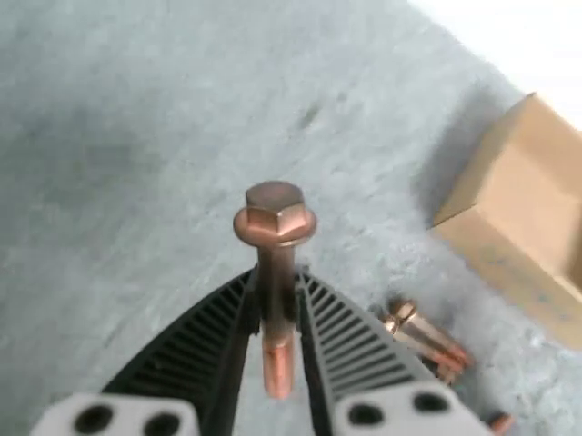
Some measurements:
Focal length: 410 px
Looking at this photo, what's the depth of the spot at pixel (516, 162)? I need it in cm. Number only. 37.6
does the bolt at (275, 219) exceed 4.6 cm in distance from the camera Yes
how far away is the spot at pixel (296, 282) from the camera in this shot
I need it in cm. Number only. 11.9
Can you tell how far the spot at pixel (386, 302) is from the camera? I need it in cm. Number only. 29.1
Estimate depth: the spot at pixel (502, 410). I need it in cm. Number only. 28.6
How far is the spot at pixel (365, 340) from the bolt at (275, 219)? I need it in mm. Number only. 35
